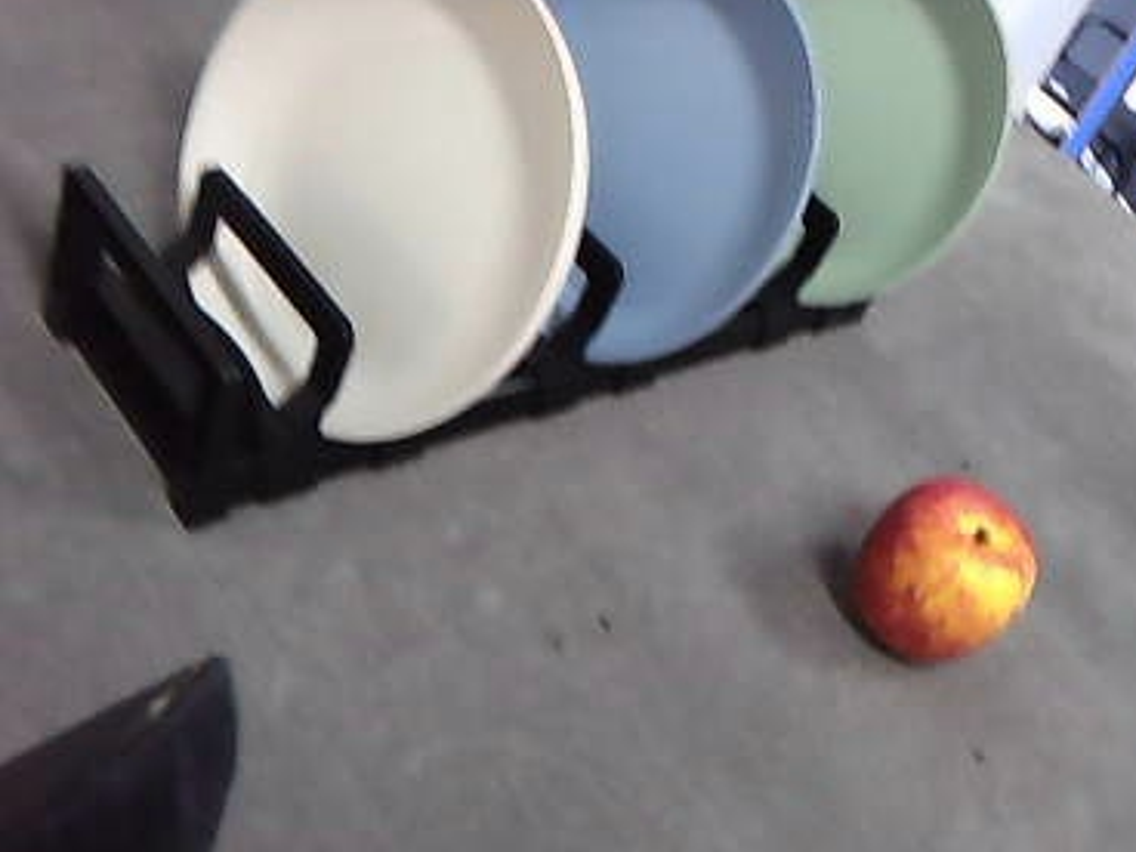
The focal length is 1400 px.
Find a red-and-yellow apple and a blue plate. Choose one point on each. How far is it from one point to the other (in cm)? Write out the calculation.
Red-and-yellow apple: at (946, 578), depth ≈ 56.8 cm
Blue plate: at (683, 38), depth ≈ 64.2 cm
Offset in the image plane ≈ 26.2 cm
Depth offset = 64.2 − 56.8 = 7.4 cm
Total distance = √(offset in the image plane² + depth offset²) = √(26.2² + 7.4²) = 27.2 cm
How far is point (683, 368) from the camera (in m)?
0.695
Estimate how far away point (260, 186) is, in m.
0.581
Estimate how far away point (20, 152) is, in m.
0.621
